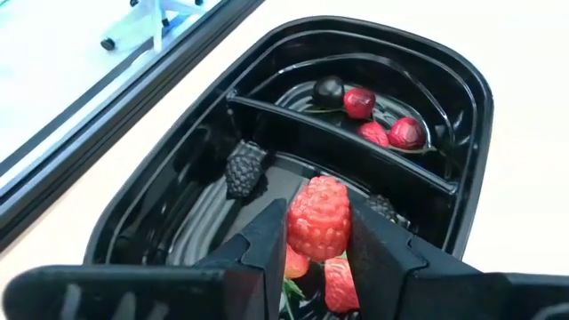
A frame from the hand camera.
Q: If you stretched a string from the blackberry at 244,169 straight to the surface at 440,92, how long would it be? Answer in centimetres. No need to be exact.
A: Roughly 14 cm.
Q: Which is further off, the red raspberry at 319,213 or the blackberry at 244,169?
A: The blackberry, I'd say.
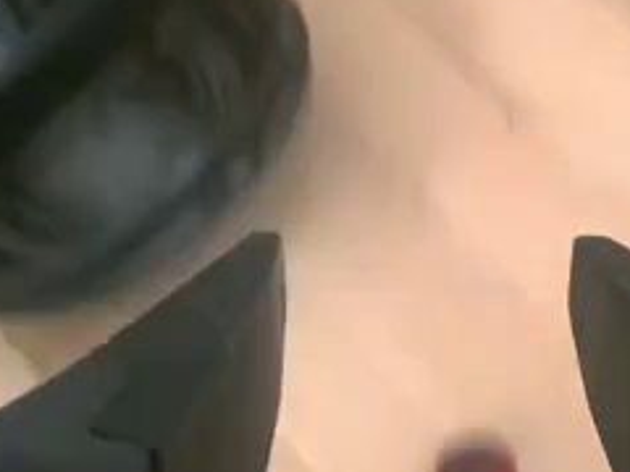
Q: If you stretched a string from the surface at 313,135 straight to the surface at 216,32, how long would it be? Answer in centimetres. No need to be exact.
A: Roughly 5 cm.
